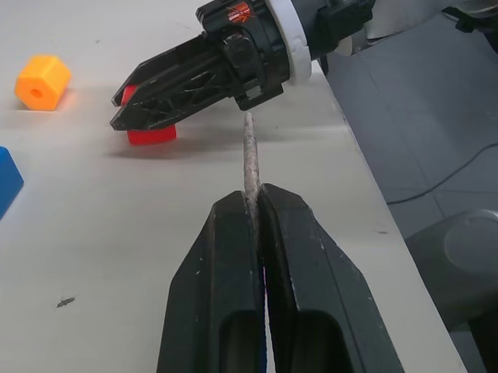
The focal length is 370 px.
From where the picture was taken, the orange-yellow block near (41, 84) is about 25 cm away.
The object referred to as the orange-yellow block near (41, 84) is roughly 4 cm long.
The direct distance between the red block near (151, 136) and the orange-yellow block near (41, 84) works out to 9 cm.
